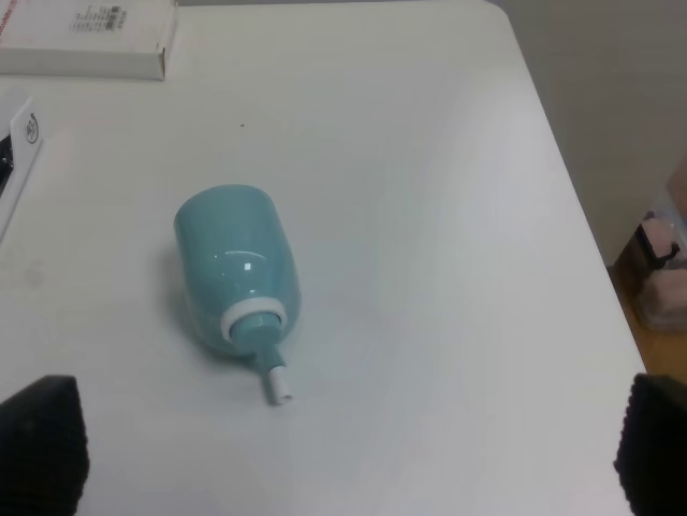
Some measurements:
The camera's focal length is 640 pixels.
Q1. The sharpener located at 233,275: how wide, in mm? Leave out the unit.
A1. 62

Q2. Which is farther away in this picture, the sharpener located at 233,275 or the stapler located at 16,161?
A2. stapler

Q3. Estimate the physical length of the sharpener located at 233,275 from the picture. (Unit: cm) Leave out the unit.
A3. 11.4

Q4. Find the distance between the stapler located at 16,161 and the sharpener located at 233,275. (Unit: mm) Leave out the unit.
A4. 230

